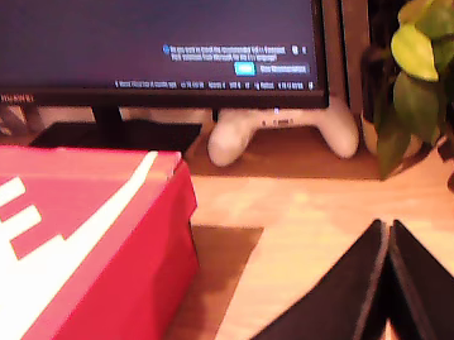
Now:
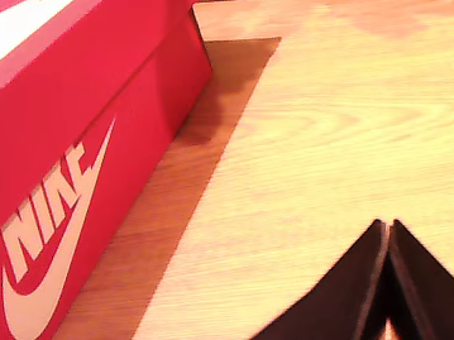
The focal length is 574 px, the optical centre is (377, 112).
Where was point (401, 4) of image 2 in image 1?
[372, 200]
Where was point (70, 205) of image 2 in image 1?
out of view
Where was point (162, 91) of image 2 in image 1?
[156, 305]
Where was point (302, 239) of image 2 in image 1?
out of view
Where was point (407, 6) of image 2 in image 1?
[377, 204]
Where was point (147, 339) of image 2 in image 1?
out of view
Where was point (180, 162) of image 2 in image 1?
out of view
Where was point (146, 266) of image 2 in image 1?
out of view
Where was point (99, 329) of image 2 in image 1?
out of view
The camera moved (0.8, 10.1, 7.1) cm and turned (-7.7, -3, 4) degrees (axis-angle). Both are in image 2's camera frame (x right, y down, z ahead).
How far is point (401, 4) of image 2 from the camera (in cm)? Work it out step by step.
Same point in image 1: (372, 200)
Lens distortion: small
Without the rotation = (372, 200) rotated by (7.7, 3, -4) degrees = (405, 121)
Parallax in y = 121 - 4 = 117 px
Pixels from centre = 121 - 112 = 9 px
Depth = (focal length · move down - pixels from centre · move ahead) / parallax = (574 · 10.1 - 9 · 7.1) / 117 = (5797.4 - 63.9) / 117 = 5733.5 / 117 = 49.0 cm
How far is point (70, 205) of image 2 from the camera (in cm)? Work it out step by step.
Same point in image 1: out of view, so can't triangulate
Estimated depth ≈ 27.0 cm
